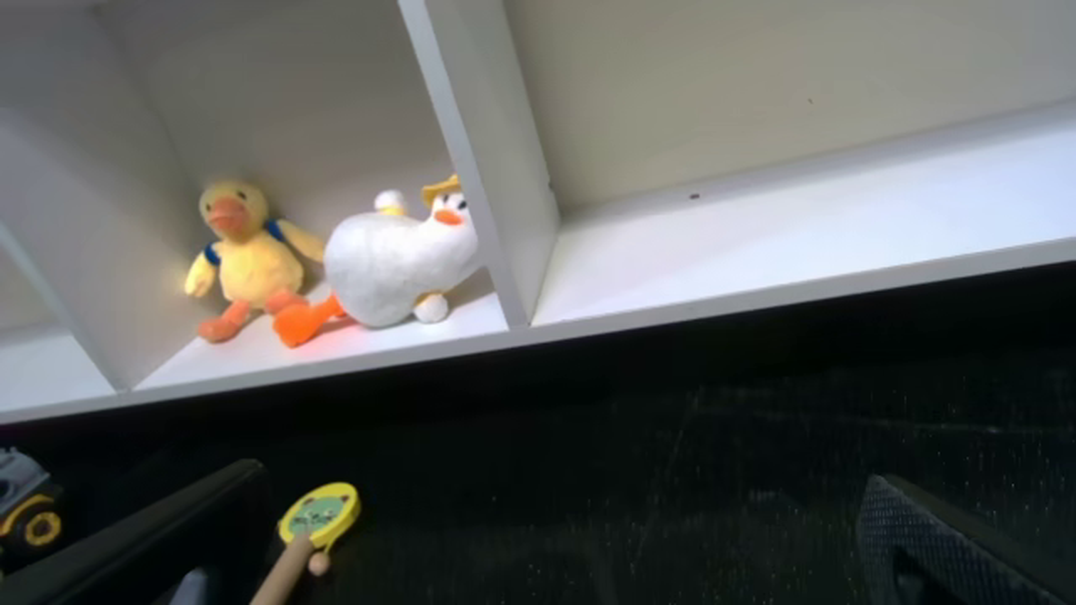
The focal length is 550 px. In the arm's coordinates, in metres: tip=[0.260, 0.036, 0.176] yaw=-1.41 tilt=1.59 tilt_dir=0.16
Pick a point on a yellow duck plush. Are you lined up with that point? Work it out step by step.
Yellow duck plush: at (253, 254)
Where the gripper would land if it went straight down: below the image
Error right in the image ≈ -0.258 m
Error up in the image ≈ 0.342 m
Image right, in the arm's axes = (cos(yaw), sin(yaw)) = (cos(-1.41), sin(-1.41)) = (0.160, -0.987)
Image up, in the arm's axes = (-sin(yaw), cos(yaw)) = (0.987, 0.160)
Move = error right × image right + error up × image up = -0.258 × (0.160, -0.987) + 0.342 × (0.987, 0.160) = (0.296, 0.309) m
Target = tip + move = (0.260, 0.036) + (0.296, 0.309) = (0.556, 0.345) m
Distance to move = √(0.296² + 0.309²) = 0.428 m
Lined up (within 0.02 m)? 0.428 ≥ 0.02, so no
